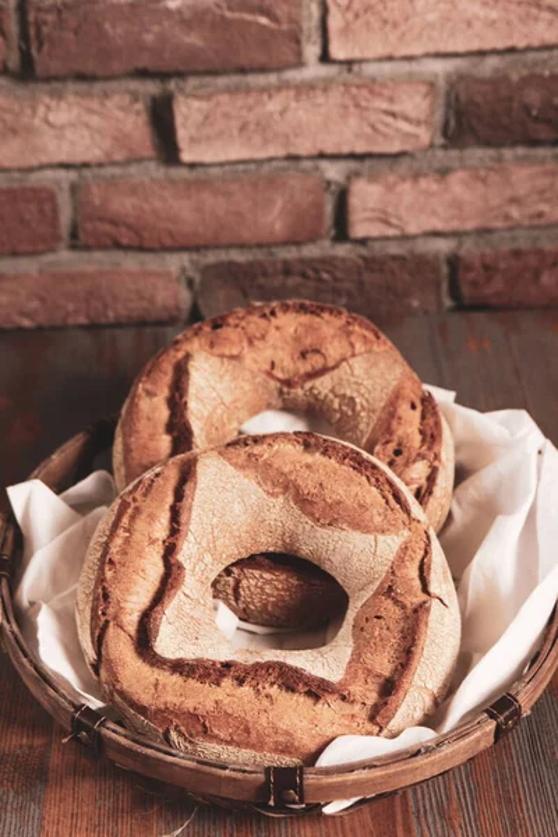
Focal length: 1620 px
the red brick at (303, 122) len:
0.22m
estimated width of the round bread loaf with hole at (236, 525):
0.25m
the round bread loaf with hole at (236, 525) distance from viewpoint:
1.11m
the red brick at (303, 122) camera range:
1.39m
